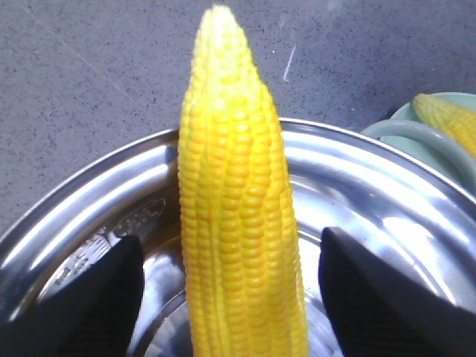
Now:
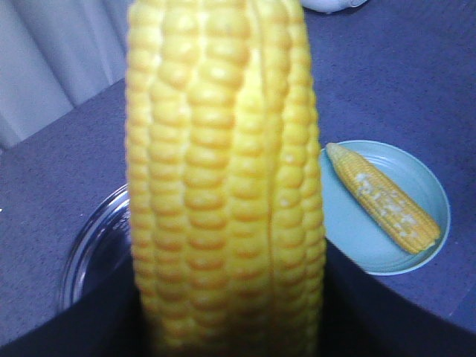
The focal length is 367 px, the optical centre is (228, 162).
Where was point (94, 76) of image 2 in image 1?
out of view
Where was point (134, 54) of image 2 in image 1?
moved
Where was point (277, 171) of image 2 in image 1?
moved
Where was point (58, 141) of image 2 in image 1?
out of view
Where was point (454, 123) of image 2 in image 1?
out of view
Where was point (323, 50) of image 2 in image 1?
out of view
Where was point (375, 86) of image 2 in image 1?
[438, 20]
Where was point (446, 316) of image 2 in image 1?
out of view
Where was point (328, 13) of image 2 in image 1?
out of view
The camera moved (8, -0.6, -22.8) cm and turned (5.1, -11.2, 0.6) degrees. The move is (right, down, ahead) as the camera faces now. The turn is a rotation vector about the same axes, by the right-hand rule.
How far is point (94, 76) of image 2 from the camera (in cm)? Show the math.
In image 1: out of view, so can't triangulate
Estimated depth ~ 62.8 cm
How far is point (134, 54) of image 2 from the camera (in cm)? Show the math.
In image 1: it moved, so can't triangulate
Estimated depth ~ 7.8 cm
